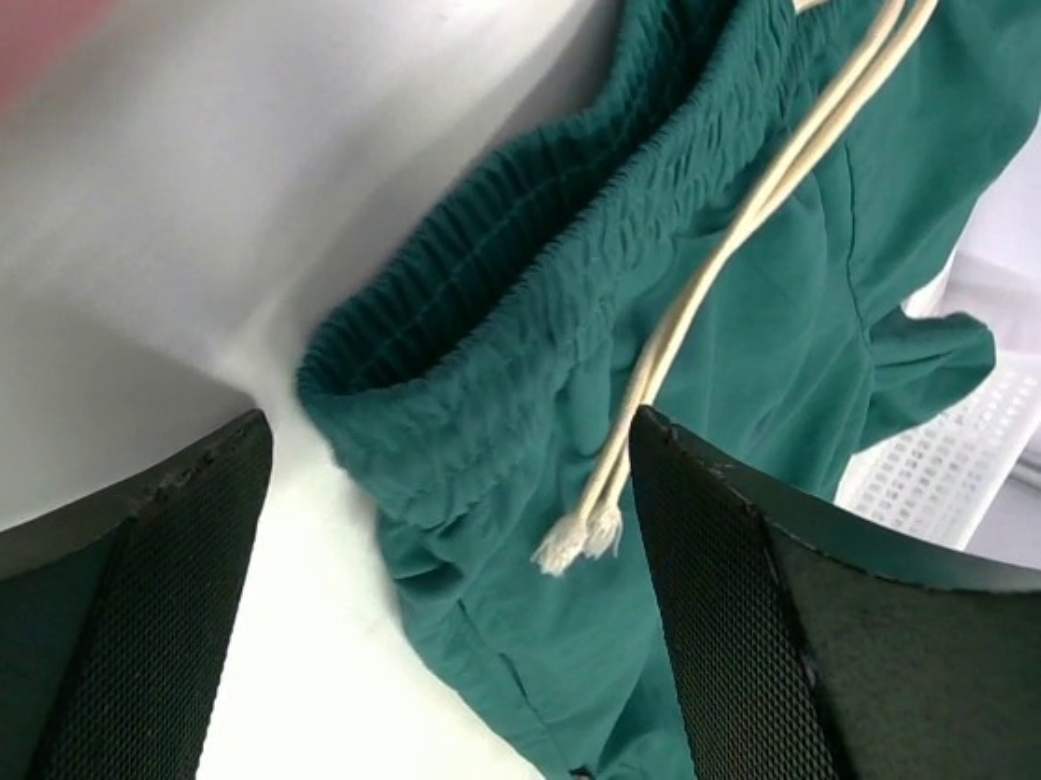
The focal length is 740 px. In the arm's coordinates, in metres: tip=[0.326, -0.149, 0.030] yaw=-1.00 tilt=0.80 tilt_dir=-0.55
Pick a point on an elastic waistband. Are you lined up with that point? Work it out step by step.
Elastic waistband: at (463, 389)
Where the gripper would land if lowered straight down: (435, 418)
Offset right in the image ≈ 0.004 m
Offset up in the image ≈ 0.008 m
Image right, in the arm's axes = (cos(yaw), sin(yaw)) = (cos(-1.00), sin(-1.00)) = (0.540, -0.841)
Image up, in the arm's axes = (-sin(yaw), cos(yaw)) = (0.841, 0.540)
Move = offset right × image right + offset up × image up = 0.004 × (0.540, -0.841) + 0.008 × (0.841, 0.540) = (0.009, 0.001) m
New position = tip + move = (0.326, -0.149) + (0.009, 0.001) = (0.335, -0.148) m
Length of the move = √(0.009² + 0.001²) = 0.009 m
Lined up (within 0.02 m)? 0.009 < 0.02, so yes
